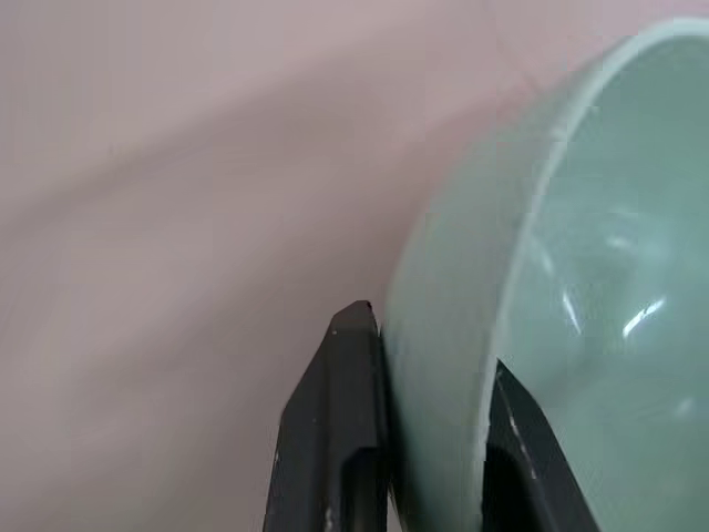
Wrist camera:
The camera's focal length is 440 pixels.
- am i right that the spot at column 418, row 420 is further from camera than the green bowl at column 599, row 277
Write 1 for yes and 0 for no.
- 0
- Between the spot at column 418, row 420 and the green bowl at column 599, row 277, how far is it?
- Approx. 10.5 centimetres.
- How far is the spot at column 155, row 330 from me, looking through this camera?
- Approx. 11.1 centimetres.
